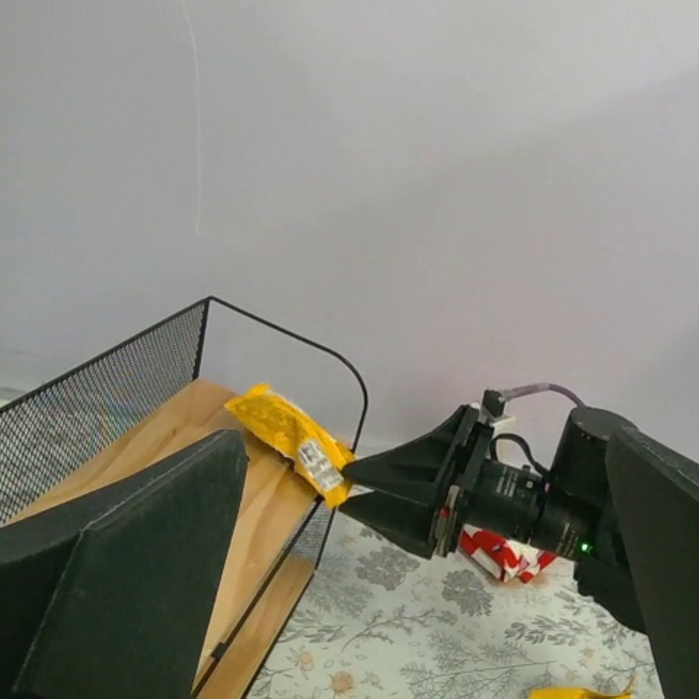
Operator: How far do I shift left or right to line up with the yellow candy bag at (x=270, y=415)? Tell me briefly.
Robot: Close to 5.2 inches to the left.
